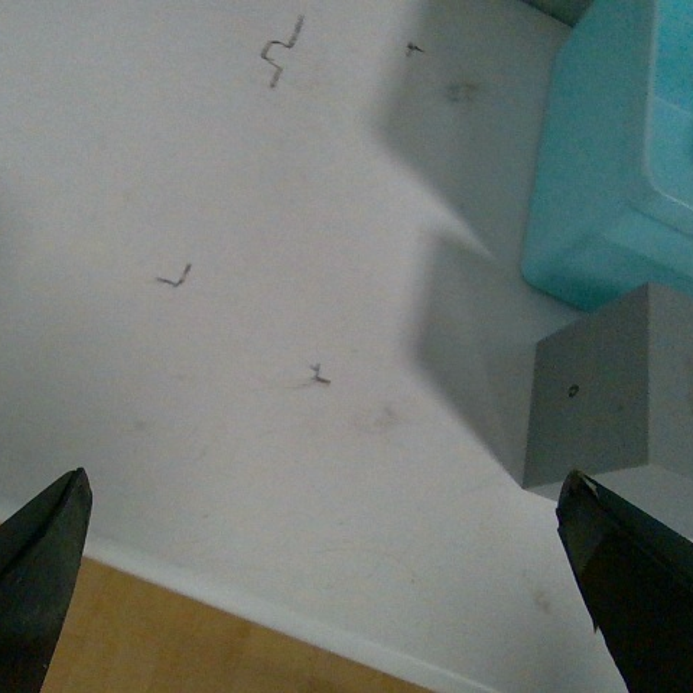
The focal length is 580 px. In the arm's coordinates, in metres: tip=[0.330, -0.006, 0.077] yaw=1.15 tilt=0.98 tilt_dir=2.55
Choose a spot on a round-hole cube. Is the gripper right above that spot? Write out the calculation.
Round-hole cube: at (622, 417)
Spot straight below the gripper: (175, 562)
Offset right in the picture ≈ 0.180 m
Offset up in the picture ≈ 0.059 m
Picture right, in the arm's axes = (cos(yaw), sin(yaw)) = (cos(1.15), sin(1.15)) = (0.408, 0.913)
Picture up, in the arm's axes = (-sin(yaw), cos(yaw)) = (-0.913, 0.408)
Move = offset right * picture right + offset up * picture up = 0.180 * (0.408, 0.913) + 0.059 * (-0.913, 0.408) = (0.020, 0.188) m
Goal = tip + move = (0.330, -0.006) + (0.020, 0.188) = (0.350, 0.182) m
Distance to move = sqrt(0.020^2 + 0.188^2) = 0.189 m
Lined up (within 0.02 m)? 0.189 >= 0.02, so no
